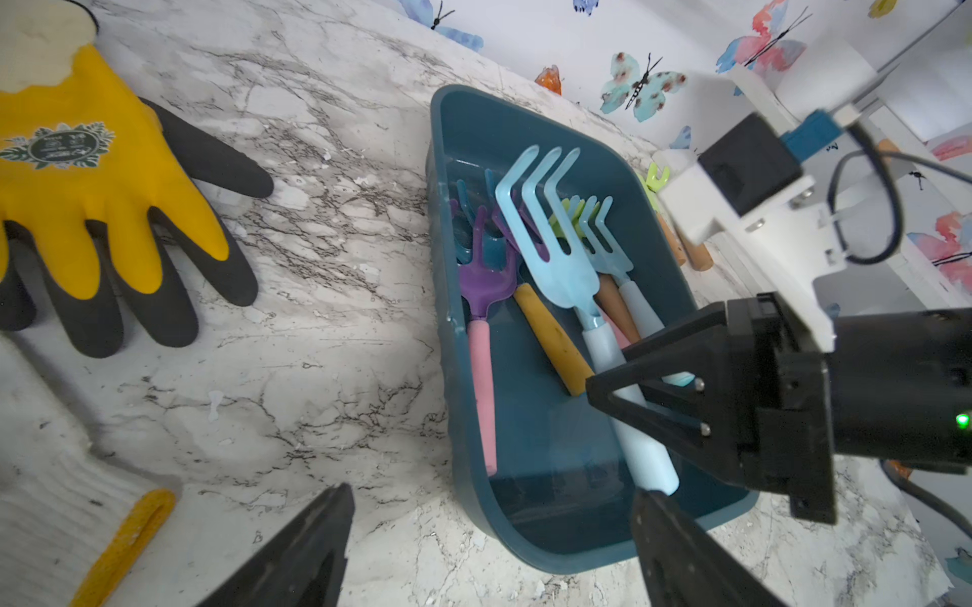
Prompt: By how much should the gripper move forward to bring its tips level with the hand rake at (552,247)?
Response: About 18.8 centimetres.

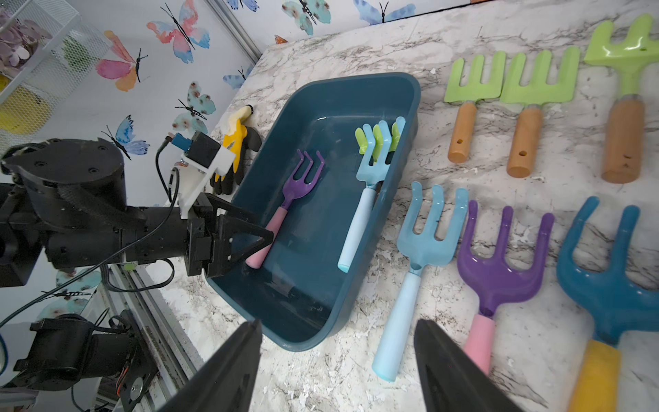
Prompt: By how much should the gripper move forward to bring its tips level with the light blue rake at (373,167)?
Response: About 25.4 centimetres.

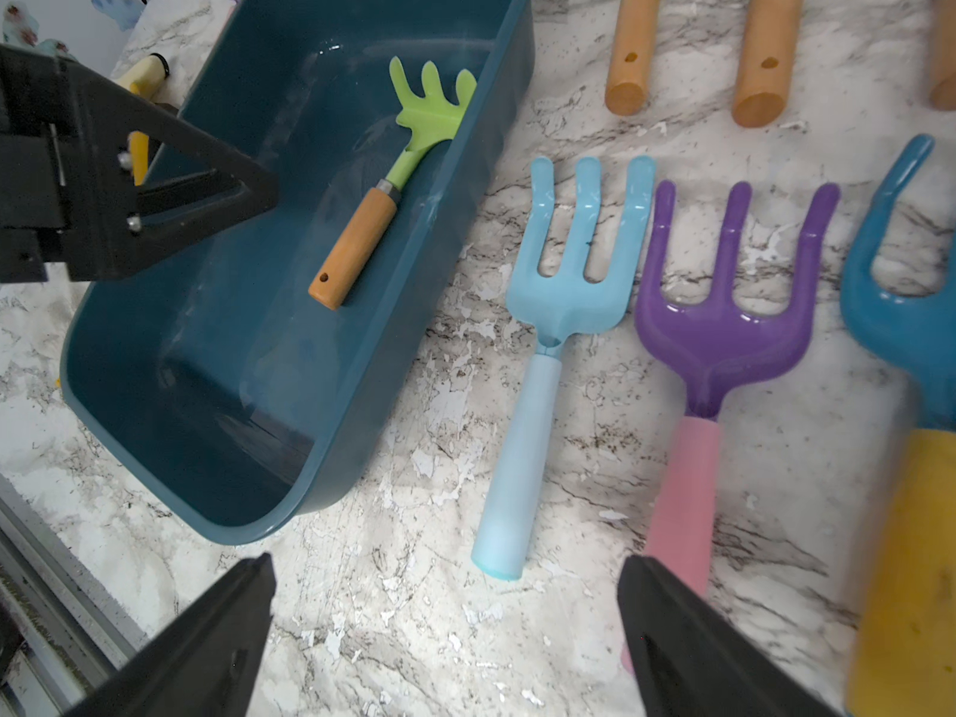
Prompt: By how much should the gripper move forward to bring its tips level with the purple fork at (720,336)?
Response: About 10.8 centimetres.

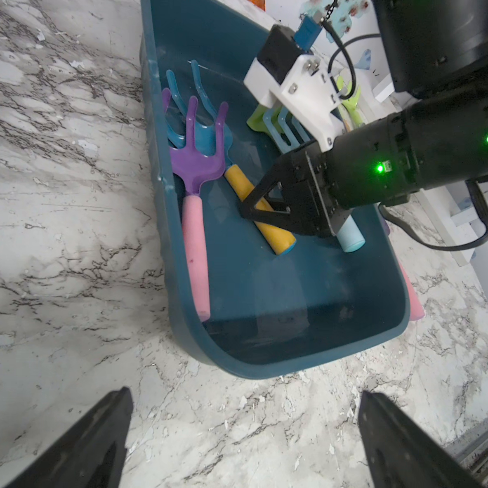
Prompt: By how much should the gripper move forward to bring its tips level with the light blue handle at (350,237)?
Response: About 21.7 centimetres.

